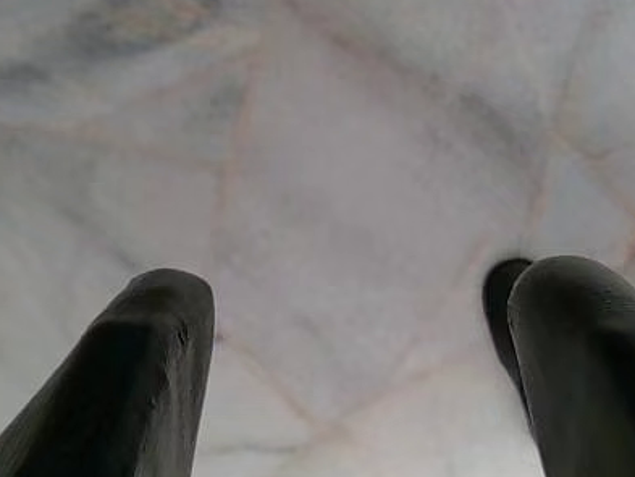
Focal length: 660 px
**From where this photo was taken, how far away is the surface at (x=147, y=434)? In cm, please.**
6.4 centimeters

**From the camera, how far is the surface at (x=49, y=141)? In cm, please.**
70.7 centimeters

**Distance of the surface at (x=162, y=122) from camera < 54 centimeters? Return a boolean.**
False

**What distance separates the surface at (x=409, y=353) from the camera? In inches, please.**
25.2 inches

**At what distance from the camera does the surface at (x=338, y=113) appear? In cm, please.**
63.8 centimeters

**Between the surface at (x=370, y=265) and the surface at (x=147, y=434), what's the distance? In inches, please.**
22.9 inches

